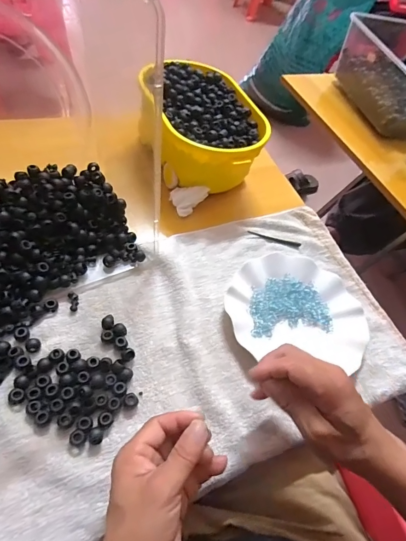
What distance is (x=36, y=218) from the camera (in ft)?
1.394

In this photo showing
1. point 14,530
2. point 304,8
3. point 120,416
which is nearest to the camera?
point 14,530

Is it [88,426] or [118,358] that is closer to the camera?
[88,426]

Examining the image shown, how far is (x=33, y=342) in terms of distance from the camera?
385 mm

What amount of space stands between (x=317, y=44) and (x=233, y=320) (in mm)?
1403

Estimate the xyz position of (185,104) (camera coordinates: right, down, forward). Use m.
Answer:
(-0.027, -0.260, 0.565)

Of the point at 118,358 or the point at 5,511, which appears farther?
the point at 118,358

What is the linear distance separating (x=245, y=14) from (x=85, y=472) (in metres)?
2.721

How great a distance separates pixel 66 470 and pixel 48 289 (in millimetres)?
191

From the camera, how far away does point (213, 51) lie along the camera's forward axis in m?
2.244

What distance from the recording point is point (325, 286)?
0.506 meters

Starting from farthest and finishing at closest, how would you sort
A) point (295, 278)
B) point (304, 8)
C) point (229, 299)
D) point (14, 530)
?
point (304, 8) > point (295, 278) > point (229, 299) > point (14, 530)

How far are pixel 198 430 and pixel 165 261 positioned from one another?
0.231m

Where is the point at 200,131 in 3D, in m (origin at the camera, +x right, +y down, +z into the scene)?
(-0.004, -0.202, 0.526)

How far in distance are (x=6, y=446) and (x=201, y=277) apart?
285 millimetres

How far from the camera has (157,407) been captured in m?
0.385

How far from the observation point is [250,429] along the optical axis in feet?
1.283

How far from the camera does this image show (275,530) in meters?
0.387

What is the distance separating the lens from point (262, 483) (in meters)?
0.423

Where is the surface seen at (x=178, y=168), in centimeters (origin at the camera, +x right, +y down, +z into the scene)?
(-3.6, -15.1, 53.3)

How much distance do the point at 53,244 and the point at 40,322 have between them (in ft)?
0.302

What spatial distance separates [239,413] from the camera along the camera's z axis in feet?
1.305

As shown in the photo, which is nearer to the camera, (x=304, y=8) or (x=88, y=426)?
(x=88, y=426)
